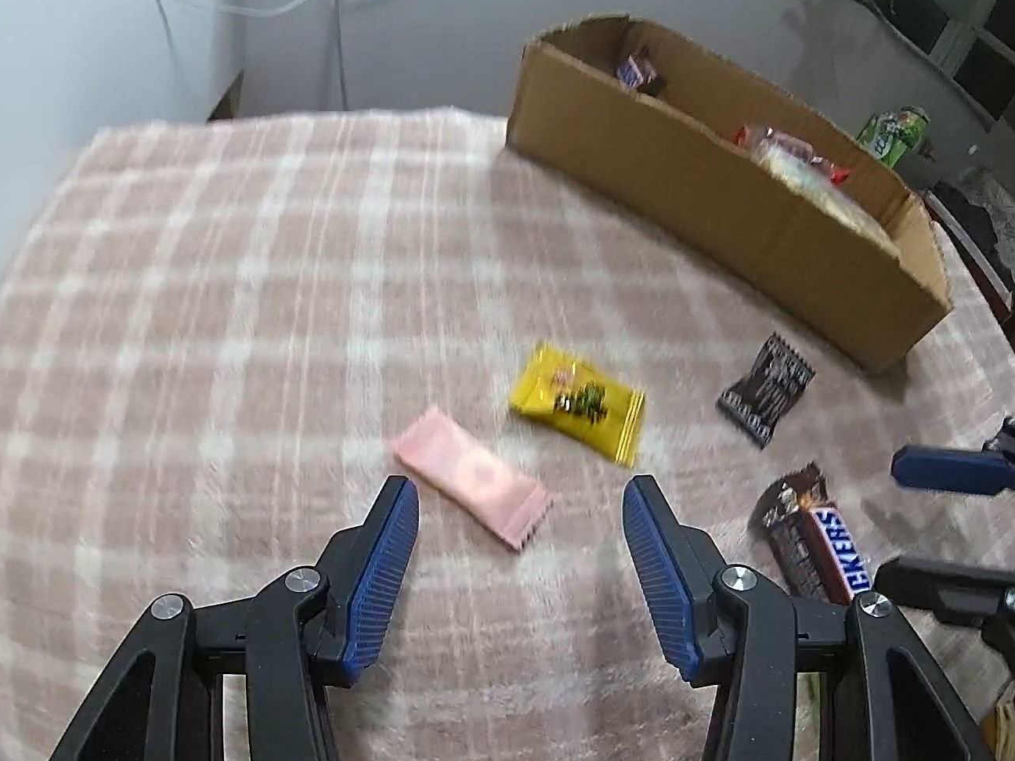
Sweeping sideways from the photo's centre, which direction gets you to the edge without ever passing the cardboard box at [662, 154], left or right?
Left
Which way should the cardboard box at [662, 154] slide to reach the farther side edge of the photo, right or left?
Left
